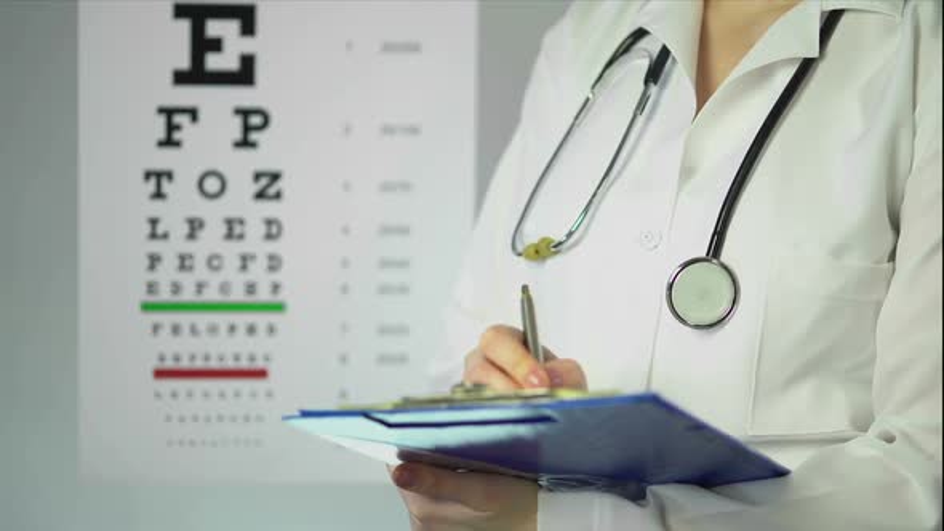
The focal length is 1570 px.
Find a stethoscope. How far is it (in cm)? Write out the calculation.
Position in the image: (695, 275)
Opposite edges: (666, 301), (829, 13)
Size in the image = √((829 - 666)² + (301 - 13)²) = 331 px
Physical size ≈ 22.5 cm
Distance from the camera = focal length · physical size / size in the image = 1570 · 22.5 / 331 = 106.7 cm
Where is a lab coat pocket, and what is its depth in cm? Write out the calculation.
Position in the image: (818, 347)
Opposite edges: (796, 437), (837, 259)
Size in the image = √((837 - 796)² + (437 - 259)²) = 183 px
Physical size ≈ 12.2 cm
Distance from the camera = focal length · physical size / size in the image = 1570 · 12.2 / 183 = 104.7 cm
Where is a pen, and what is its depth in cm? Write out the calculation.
Position in the image: (530, 325)
Opposite edges: (524, 285), (538, 362)
Size in the image = √((538 - 524)² + (362 - 285)²) = 78 px
Physical size ≈ 4.9 cm
Distance from the camera = focal length · physical size / size in the image = 1570 · 4.9 / 78 = 98.6 cm
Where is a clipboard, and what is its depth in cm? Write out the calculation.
Position in the image: (554, 442)
Opposite edges: (285, 418), (784, 471)
Size in the image = √((784 - 285)² + (471 - 418)²) = 502 px
Physical size ≈ 28.5 cm
Distance from the camera = focal length · physical size / size in the image = 1570 · 28.5 / 502 = 89.1 cm
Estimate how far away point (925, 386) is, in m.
0.972
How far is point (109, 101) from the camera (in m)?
1.420
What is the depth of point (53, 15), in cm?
142.3
